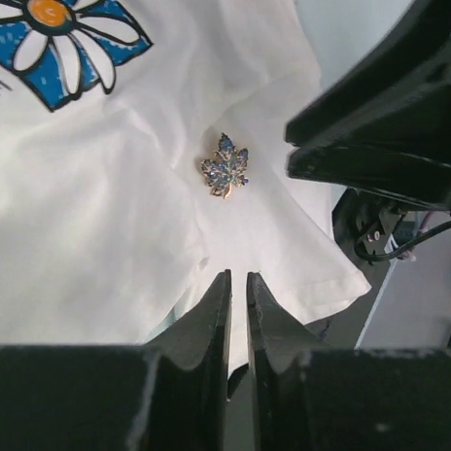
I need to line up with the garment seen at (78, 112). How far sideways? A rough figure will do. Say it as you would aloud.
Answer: Seventy-seven millimetres left
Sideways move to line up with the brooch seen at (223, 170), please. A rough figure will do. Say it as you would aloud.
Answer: Eleven millimetres left
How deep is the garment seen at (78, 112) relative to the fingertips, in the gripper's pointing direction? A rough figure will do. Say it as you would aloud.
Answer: Eighty millimetres
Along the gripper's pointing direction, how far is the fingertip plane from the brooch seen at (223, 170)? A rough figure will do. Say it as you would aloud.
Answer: One hundred twelve millimetres
